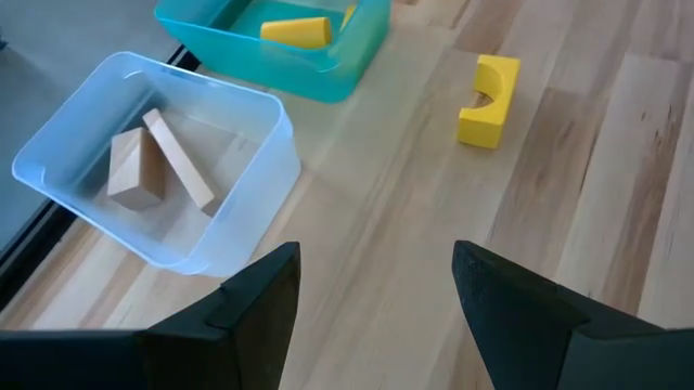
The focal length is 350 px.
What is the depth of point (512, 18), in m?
0.303
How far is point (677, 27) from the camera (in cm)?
26.7
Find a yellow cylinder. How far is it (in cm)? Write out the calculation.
Location: (305, 33)
Edges: (261, 33), (331, 33)
Size in pixels = 331 - 261 = 70 px
Actual size ≈ 6.3 cm
Depth = focal length × actual size / size in pixels = 350 × 6.3 / 70 = 31.5 cm
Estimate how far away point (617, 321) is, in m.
0.060
